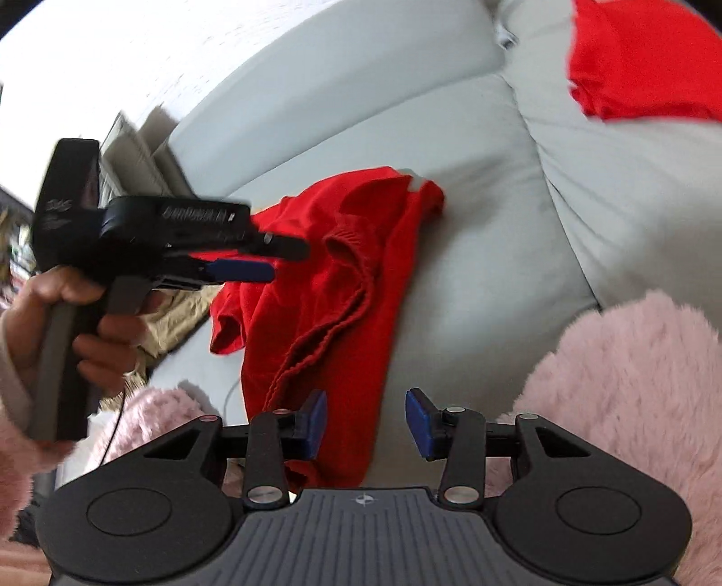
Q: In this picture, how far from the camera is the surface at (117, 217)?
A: 135 millimetres
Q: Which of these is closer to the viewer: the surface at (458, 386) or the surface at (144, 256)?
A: the surface at (144, 256)
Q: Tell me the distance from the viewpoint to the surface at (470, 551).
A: 41 millimetres
